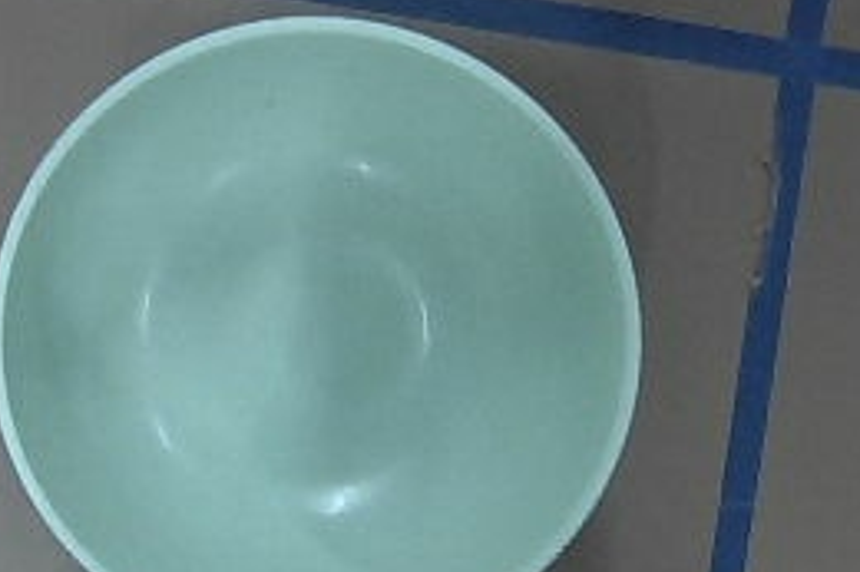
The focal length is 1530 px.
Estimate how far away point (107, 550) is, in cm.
34.2
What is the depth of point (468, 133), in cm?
34.6
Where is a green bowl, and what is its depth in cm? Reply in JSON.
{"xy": [315, 342], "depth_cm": 38.6}
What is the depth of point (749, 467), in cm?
41.4
